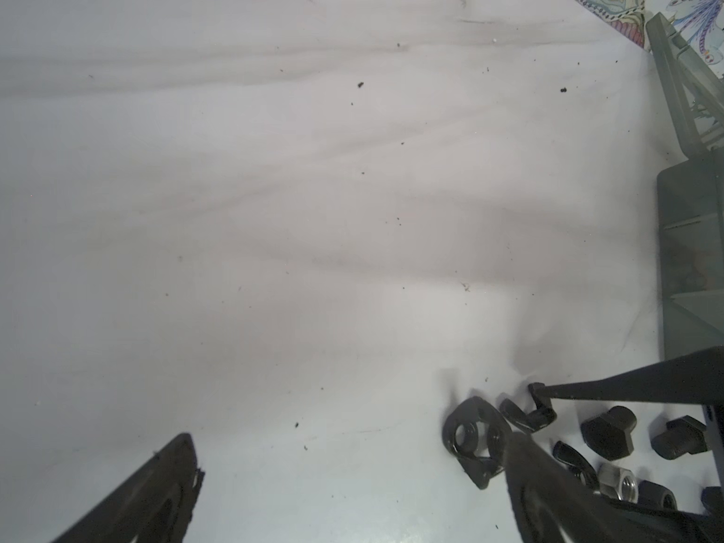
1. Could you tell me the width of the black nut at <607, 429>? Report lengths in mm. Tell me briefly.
The physical width of the black nut at <607, 429> comes out to 34 millimeters.
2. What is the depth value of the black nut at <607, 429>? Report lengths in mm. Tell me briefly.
The depth of the black nut at <607, 429> is 204 millimeters.
